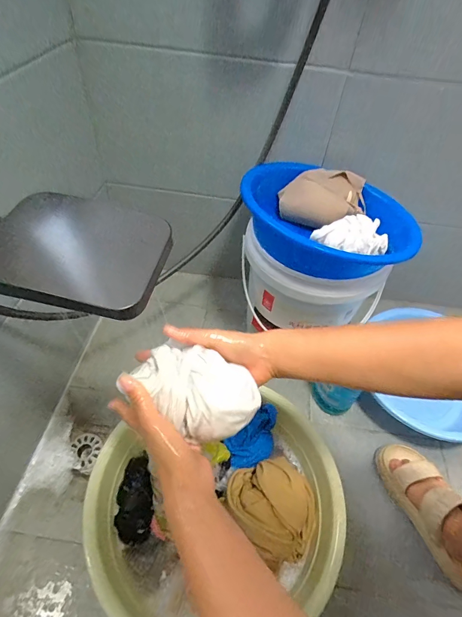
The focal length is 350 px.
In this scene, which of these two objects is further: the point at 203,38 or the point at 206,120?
the point at 206,120

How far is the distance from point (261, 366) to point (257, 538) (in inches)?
11.97

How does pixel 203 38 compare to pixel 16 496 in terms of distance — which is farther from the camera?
pixel 16 496

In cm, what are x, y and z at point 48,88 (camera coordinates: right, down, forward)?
(-36.2, -43.4, 68.4)

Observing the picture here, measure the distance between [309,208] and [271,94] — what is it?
0.232 meters

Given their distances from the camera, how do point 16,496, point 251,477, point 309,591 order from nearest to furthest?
point 309,591, point 251,477, point 16,496

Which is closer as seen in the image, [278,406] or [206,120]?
[278,406]

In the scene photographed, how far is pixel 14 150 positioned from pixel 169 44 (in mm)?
398

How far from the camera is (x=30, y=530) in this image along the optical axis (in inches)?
24.52

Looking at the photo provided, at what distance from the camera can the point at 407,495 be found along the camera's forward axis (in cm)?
66.6

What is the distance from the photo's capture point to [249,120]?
723 millimetres

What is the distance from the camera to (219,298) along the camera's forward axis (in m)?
1.003

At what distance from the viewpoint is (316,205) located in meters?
0.726

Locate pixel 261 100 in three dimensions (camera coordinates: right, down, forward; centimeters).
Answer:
(6.0, -41.2, 68.5)

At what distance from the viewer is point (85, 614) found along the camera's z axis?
0.566 meters

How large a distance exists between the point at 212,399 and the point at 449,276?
893 mm

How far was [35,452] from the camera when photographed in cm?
71.2

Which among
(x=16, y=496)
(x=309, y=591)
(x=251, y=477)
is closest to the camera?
(x=309, y=591)

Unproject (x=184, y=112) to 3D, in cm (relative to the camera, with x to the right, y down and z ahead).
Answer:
(-9.7, -40.8, 71.9)

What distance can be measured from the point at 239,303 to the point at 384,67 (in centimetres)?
62.6

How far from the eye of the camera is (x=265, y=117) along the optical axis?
715 millimetres

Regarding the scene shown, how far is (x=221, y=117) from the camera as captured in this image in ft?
2.362

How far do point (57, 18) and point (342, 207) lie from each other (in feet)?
2.031
